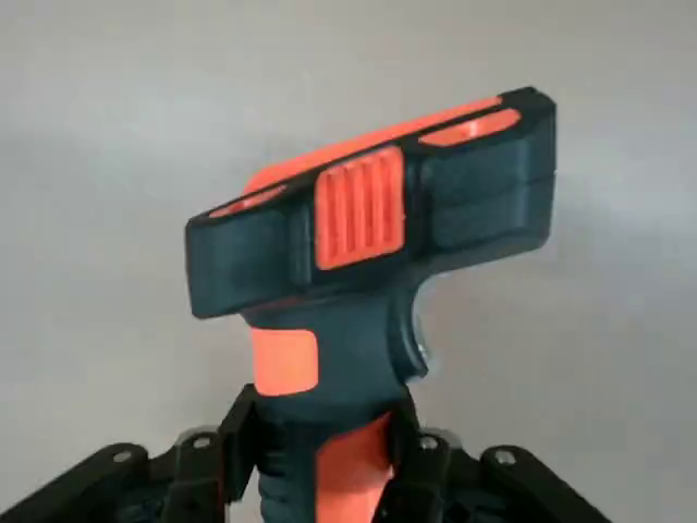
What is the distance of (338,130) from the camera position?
0.796 ft

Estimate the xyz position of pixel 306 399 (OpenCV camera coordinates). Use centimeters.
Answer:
(-1.3, 3.8, 12.2)

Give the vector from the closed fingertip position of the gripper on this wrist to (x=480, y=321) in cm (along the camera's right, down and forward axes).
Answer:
(8.7, -1.8, 9.9)

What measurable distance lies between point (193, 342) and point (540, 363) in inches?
8.56

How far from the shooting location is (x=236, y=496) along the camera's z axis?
0.378ft

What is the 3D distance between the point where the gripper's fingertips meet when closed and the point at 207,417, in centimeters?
15.7

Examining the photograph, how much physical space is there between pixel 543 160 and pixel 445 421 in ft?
0.704

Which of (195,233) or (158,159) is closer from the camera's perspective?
(195,233)

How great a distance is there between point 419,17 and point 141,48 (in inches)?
6.29

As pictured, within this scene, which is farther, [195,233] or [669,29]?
[669,29]

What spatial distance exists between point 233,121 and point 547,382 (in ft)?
0.806

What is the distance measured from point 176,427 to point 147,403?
2.5 centimetres

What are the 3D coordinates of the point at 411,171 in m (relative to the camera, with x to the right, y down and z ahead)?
(0.013, -0.021, 0.092)

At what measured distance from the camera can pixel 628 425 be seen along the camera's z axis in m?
0.259

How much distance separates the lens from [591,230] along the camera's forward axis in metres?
0.242

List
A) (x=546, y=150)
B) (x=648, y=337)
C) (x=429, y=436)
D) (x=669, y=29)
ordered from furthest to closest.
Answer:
(x=648, y=337) → (x=669, y=29) → (x=429, y=436) → (x=546, y=150)

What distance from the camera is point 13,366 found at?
281mm

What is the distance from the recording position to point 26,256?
0.268 m

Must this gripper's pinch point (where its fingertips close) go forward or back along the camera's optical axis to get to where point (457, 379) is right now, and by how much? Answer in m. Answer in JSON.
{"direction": "forward", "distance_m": 0.106}

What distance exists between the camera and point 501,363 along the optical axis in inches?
10.18

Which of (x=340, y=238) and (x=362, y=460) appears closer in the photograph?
(x=340, y=238)

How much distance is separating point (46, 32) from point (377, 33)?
0.630ft

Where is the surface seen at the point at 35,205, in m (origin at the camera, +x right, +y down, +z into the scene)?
(-0.197, -0.039, 0.262)

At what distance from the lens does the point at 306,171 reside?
107 millimetres

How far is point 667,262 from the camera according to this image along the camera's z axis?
0.796ft

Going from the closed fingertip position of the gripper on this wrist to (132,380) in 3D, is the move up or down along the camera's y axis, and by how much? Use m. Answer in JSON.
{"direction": "down", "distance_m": 0.024}

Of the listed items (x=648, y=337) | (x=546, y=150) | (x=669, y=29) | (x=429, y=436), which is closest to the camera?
(x=546, y=150)
